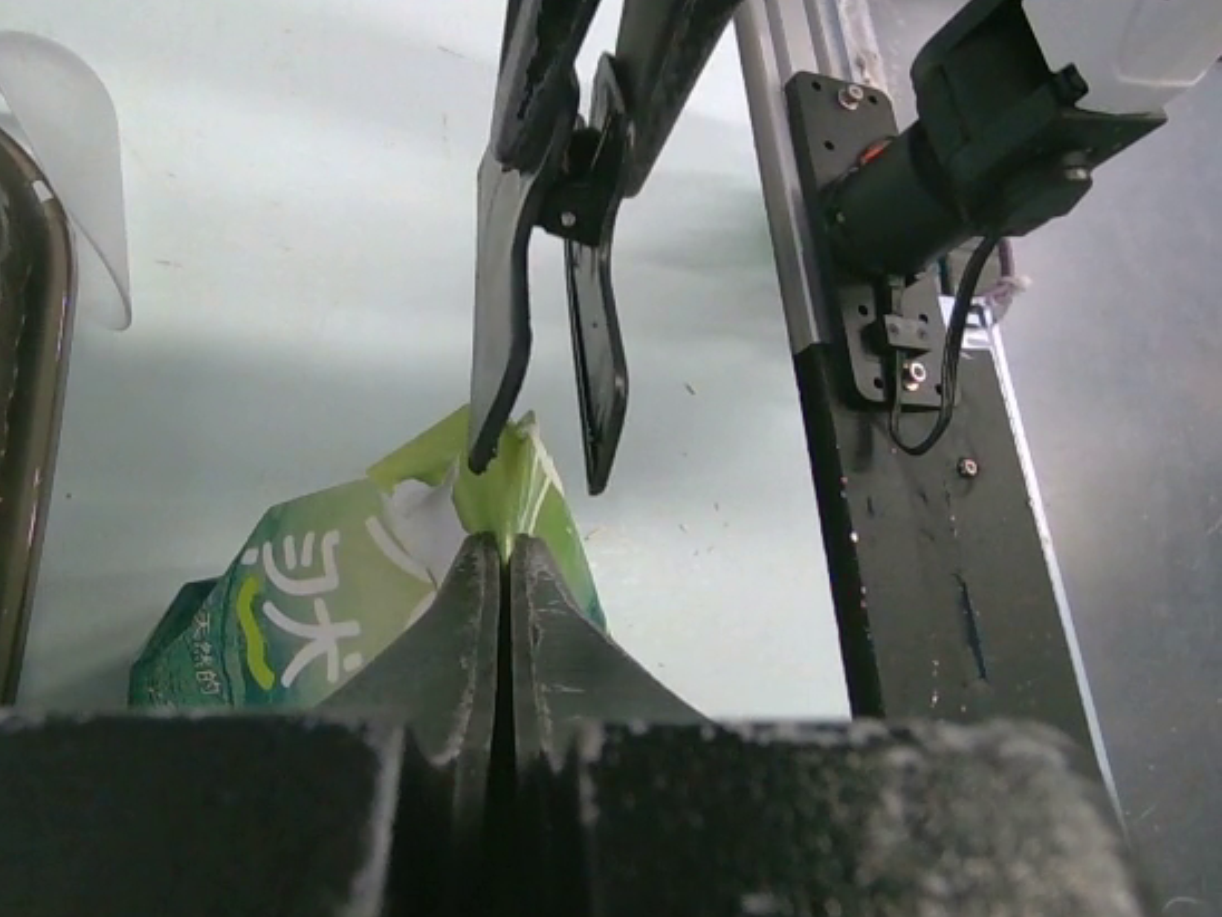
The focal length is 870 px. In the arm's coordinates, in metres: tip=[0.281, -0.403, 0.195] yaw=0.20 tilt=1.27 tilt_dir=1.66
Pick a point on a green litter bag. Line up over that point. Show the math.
Green litter bag: pixel (342, 565)
Going straight down, the gripper lands at: (505, 541)
Offset right in the image ≈ -0.022 m
Offset up in the image ≈ 0.001 m
Image right, in the arm's axes = (cos(yaw), sin(yaw)) = (cos(0.20), sin(0.20)) = (0.980, 0.199)
Image up, in the arm's axes = (-sin(yaw), cos(yaw)) = (-0.199, 0.980)
Move = offset right × image right + offset up × image up = -0.022 × (0.980, 0.199) + 0.001 × (-0.199, 0.980) = (-0.022, -0.003) m
Goal = tip + move = (0.281, -0.403) + (-0.022, -0.003) = (0.259, -0.406) m
Distance to move = √((-0.022)² + (-0.003)²) = 0.022 m
Lined up before the move (within 0.02 m)? 0.022 ≥ 0.02, so no
